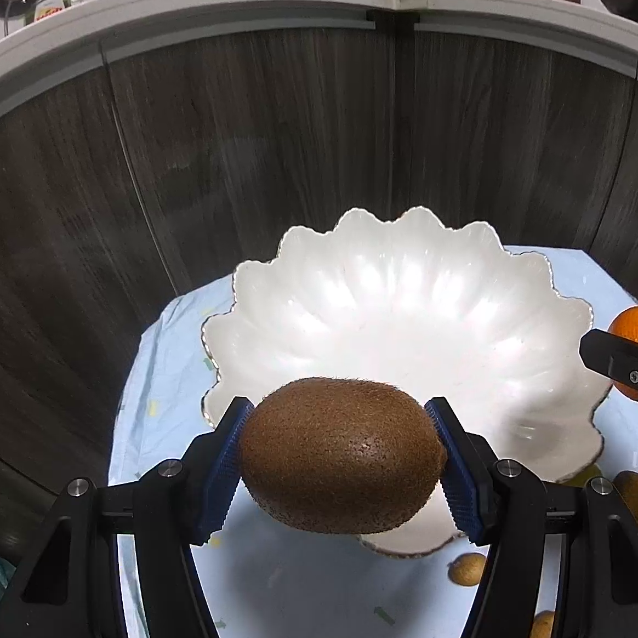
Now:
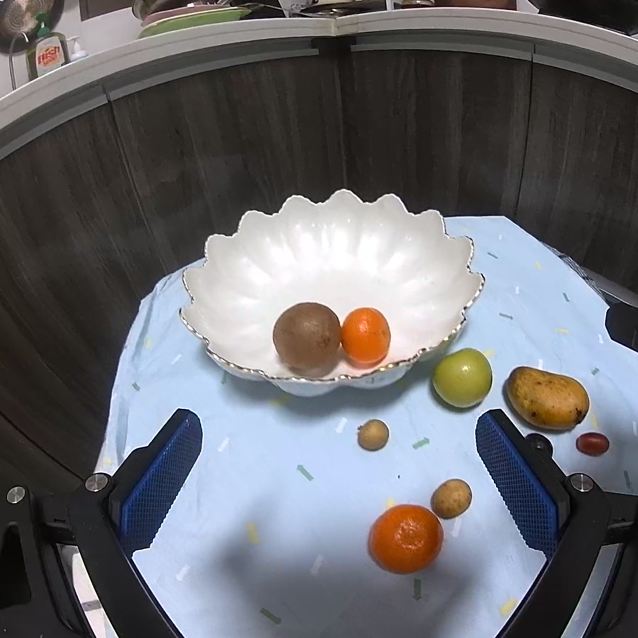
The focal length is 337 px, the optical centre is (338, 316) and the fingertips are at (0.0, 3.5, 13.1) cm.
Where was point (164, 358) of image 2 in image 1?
[176, 437]
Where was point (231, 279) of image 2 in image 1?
[268, 327]
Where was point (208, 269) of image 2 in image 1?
[240, 317]
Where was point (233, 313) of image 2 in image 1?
[271, 381]
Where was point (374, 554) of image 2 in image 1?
out of view
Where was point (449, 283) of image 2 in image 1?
[557, 355]
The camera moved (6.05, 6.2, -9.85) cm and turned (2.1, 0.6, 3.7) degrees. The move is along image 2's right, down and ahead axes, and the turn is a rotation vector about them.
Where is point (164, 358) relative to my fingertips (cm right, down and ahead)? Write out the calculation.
Match in image 1: (176, 437)
Lens distortion: too large to triangulate
Depth by eye: about 31.1 cm
Right of the camera: about -17.9 cm
Down from the camera: about 4.3 cm
Offset = (right, down, depth) - fingertips = (-17.9, 4.3, 31.1) - (0.0, 3.5, 13.1) = (-17.9, 0.8, 18.0) cm
Between the fingers? no
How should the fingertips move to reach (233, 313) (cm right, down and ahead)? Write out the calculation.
Match in image 1: (271, 381)
Lens distortion: small
Corrected for the turn = (271, 381) rotated by (-2.1, -0.6, -3.7) degrees = (272, 398)
Parallax in y = 398 - 313 = 85 px
Pixels from centre = 398 - 316 = 82 px
Depth = (focal length * move down - pixels from centre * move ahead) / parallax = (337 * 6.2 - 82 * (-9.85)) / 85 = (2089.4 - (-807.7)) / 85 = 2897.1 / 85 = 34.1 cm
Right of the camera: about -11.0 cm
Down from the camera: about -0.3 cm
Offset = (right, down, depth) - fingertips = (-11.0, -0.3, 34.1) - (0.0, 3.5, 13.1) = (-11.0, -3.8, 21.0) cm
Between the fingers? no
